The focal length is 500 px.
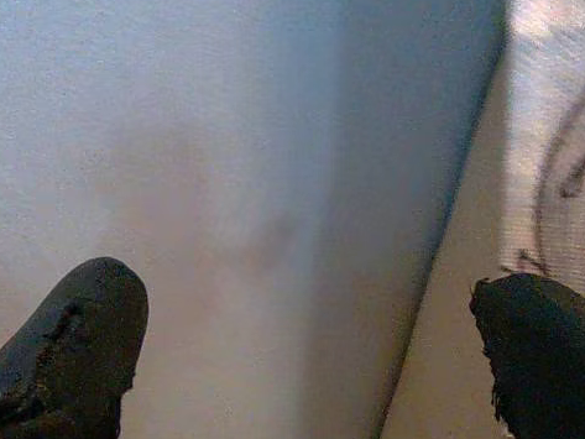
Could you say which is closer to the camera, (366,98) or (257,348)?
(366,98)

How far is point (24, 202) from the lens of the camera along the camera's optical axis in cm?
27.7

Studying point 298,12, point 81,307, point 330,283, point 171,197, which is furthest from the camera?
point 330,283

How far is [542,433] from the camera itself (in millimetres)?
79

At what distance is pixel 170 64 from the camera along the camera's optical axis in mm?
236

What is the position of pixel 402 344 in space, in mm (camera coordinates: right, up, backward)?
(98, -112, -448)

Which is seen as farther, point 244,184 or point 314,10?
point 244,184

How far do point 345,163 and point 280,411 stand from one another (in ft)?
0.949

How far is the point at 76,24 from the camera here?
8.53 inches

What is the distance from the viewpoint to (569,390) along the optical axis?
0.074m

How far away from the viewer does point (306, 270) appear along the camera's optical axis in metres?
0.355

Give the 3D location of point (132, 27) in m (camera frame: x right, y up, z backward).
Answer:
(-0.070, 0.084, -0.222)

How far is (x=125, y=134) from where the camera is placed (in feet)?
0.848

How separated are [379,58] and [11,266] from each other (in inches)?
9.80

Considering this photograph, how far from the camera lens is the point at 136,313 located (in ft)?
0.299

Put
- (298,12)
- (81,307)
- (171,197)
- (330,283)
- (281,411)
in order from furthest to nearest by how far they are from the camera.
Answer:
(281,411)
(330,283)
(171,197)
(298,12)
(81,307)

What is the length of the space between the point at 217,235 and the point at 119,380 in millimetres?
240

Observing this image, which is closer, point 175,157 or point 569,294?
point 569,294

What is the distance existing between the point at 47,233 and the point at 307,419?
1.076ft

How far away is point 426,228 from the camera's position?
34.6cm

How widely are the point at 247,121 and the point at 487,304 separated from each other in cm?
18.7

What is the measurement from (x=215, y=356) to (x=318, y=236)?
0.479 ft

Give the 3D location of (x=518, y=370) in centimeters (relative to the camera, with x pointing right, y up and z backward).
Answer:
(3.9, -2.6, -8.7)
